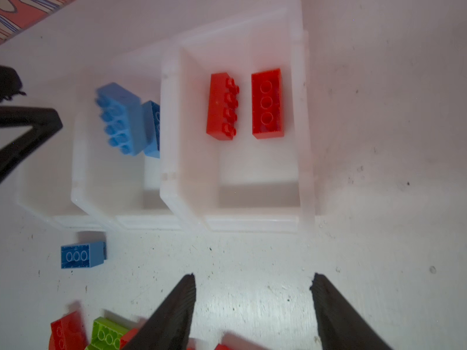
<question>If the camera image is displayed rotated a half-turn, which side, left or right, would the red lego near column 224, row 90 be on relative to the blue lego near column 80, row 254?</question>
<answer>left</answer>
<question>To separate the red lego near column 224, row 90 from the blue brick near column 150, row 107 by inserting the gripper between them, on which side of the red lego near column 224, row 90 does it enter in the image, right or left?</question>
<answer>left</answer>
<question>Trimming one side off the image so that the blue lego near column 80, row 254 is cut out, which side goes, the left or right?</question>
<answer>left</answer>
